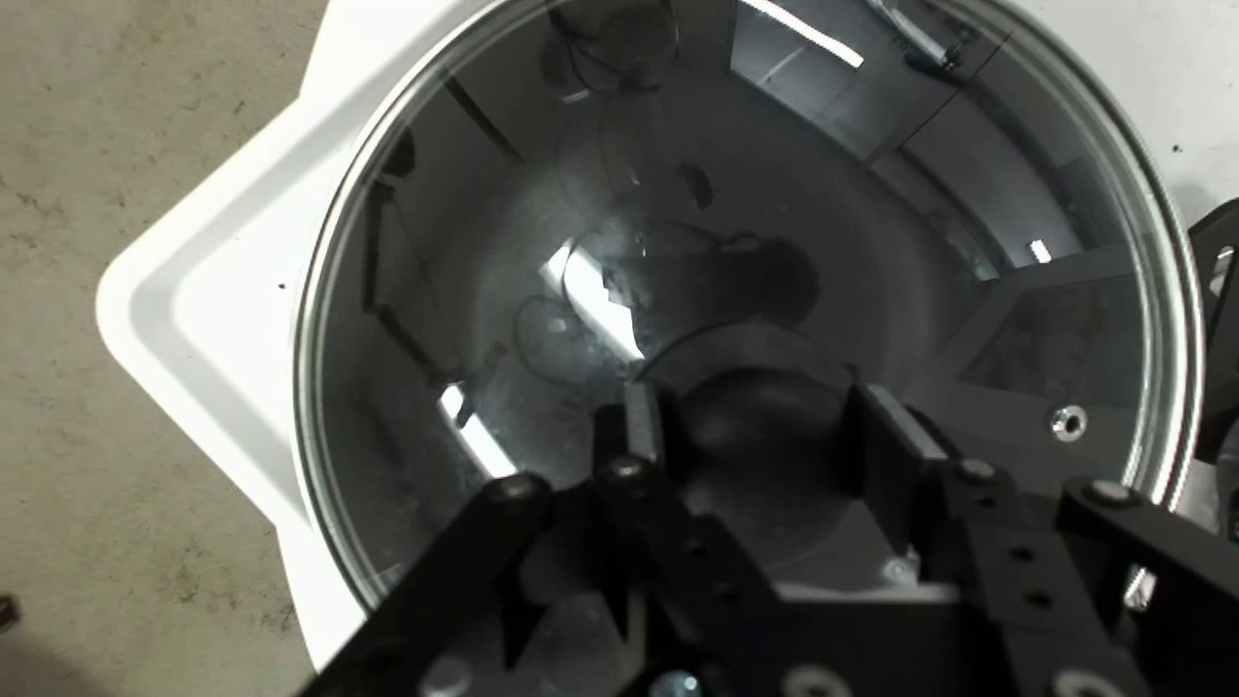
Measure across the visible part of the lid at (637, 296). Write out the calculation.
Physical size: about 25.3 cm
Endpoints: (301, 309), (1191, 275)
Apparent size = sqrt((1191 - 301)^2 + (309 - 275)^2) = 891 px
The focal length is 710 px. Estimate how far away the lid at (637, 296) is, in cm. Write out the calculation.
Depth = focal length * physical size / apparent size = 710 * 25.3 / 891 = 20.2 cm
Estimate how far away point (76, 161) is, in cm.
112.3
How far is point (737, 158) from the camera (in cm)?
21.0
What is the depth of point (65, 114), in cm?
110.8
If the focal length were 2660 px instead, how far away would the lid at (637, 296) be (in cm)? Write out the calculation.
Depth = focal length * physical size / apparent size = 2660 * 25.3 / 891 = 75.5 cm
